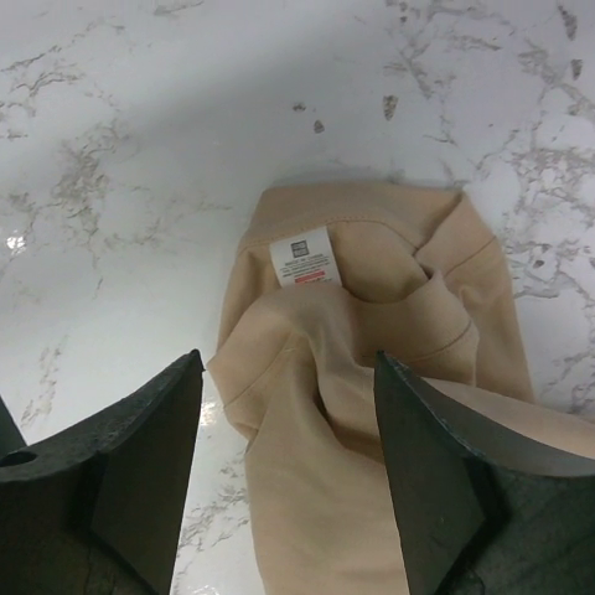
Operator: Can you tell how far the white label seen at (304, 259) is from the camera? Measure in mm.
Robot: Around 194 mm.
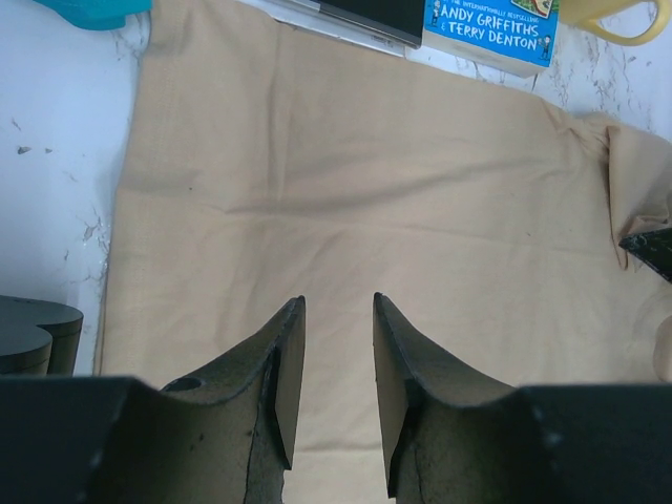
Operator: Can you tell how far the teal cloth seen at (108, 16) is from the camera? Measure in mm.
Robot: Around 256 mm.
